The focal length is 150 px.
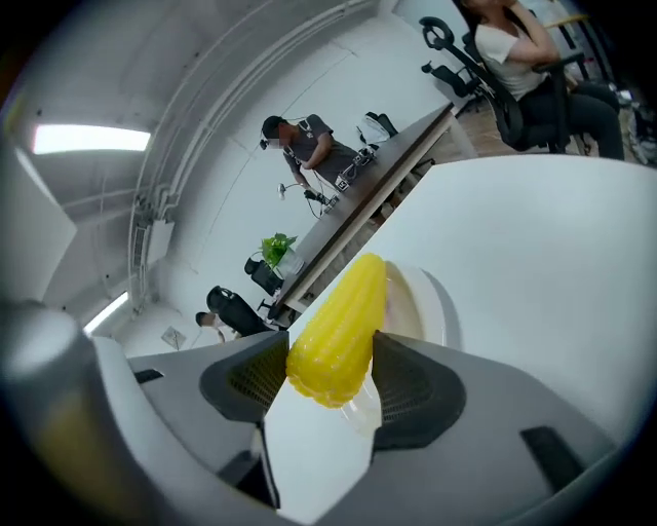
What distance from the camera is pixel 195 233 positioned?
2598 mm

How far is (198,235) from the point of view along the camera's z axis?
8.607 ft

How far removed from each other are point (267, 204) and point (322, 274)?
1572mm

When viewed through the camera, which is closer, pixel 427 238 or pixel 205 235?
pixel 427 238

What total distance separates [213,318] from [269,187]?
2.328 metres

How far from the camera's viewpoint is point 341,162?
3.815 ft

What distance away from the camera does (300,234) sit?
2736mm

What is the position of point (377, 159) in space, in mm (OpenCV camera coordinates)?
(292, -618, 848)

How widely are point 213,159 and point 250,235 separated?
1.569 meters

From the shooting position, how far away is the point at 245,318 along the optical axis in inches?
46.61

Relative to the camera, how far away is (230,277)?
3.022 meters

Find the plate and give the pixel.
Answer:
(433, 305)

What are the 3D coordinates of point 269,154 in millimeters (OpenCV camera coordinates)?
(-980, -1702, 2157)

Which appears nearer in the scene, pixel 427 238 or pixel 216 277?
pixel 427 238

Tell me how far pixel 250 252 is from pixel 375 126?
119.08 inches

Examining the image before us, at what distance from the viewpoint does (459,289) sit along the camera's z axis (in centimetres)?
12.2

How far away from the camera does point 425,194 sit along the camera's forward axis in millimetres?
250

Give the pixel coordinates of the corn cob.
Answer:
[339,334]

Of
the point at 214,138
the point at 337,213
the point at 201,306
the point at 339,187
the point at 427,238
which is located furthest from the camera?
the point at 201,306
